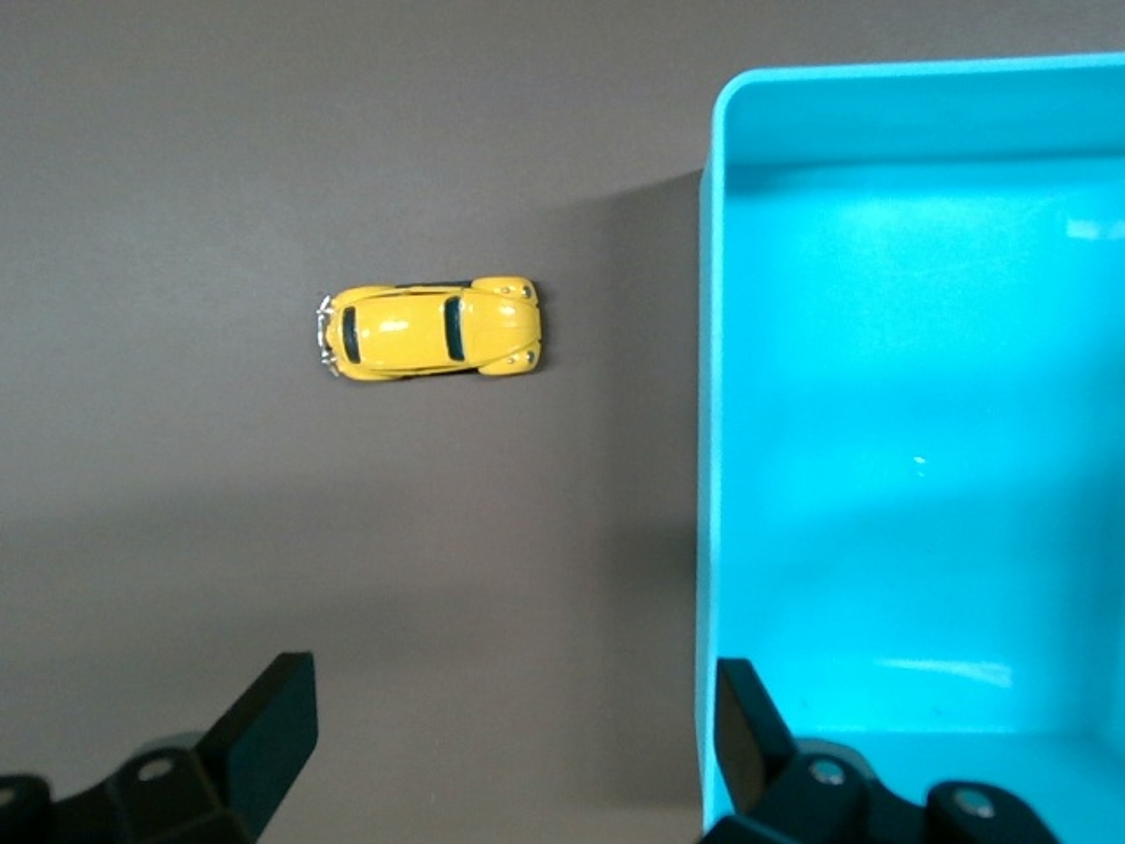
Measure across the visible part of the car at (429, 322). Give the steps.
Actual size ≈ 4.3 cm
Opposite edges: (428, 286), (431, 375)
Size in the image = √((431 - 428)² + (375 - 286)²) = 89 px
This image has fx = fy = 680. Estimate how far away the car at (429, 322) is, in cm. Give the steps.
Depth = focal length × actual size / size in the image = 680 × 4.3 / 89 = 32.9 cm
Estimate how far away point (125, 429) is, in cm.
36.6
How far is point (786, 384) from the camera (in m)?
0.343
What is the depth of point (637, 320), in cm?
34.3
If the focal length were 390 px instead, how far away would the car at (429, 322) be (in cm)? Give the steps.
Depth = focal length × actual size / size in the image = 390 × 4.3 / 89 = 18.8 cm
